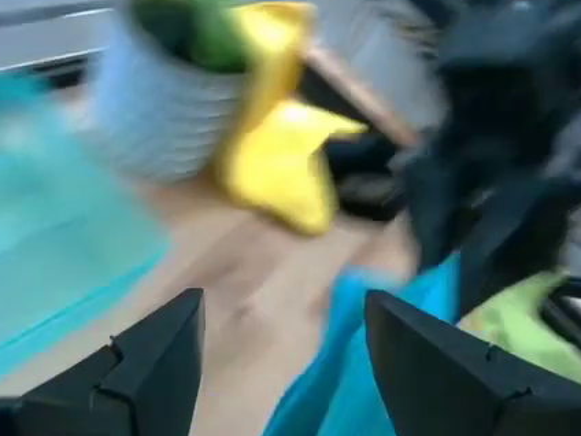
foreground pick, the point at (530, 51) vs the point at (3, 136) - The point at (530, 51).
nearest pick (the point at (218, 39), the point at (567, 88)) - The point at (567, 88).
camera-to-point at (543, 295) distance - 58 centimetres.
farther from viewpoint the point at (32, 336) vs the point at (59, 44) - The point at (59, 44).
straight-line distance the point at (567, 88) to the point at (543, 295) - 46 centimetres.
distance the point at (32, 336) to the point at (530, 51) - 31 centimetres.
